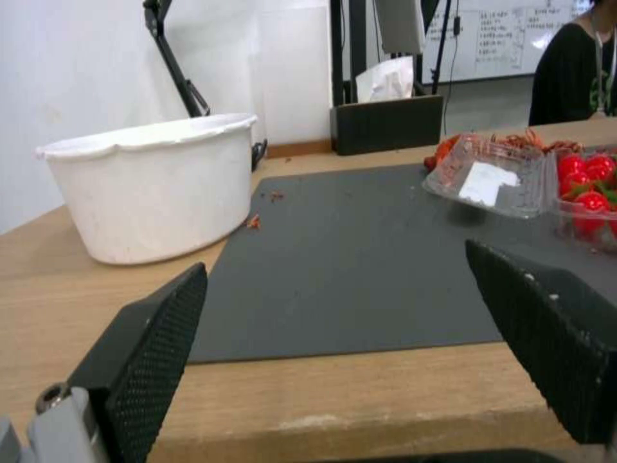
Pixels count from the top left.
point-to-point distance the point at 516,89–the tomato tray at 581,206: 3077 mm.
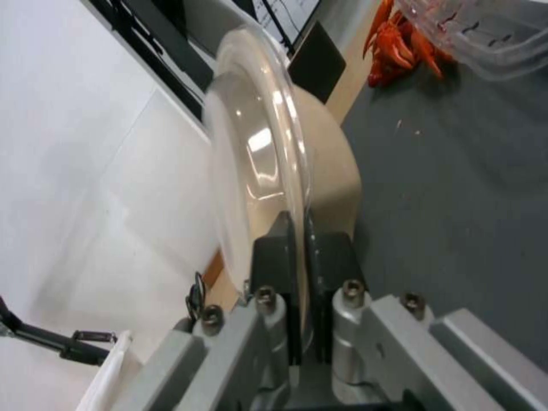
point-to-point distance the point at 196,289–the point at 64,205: 249 mm.
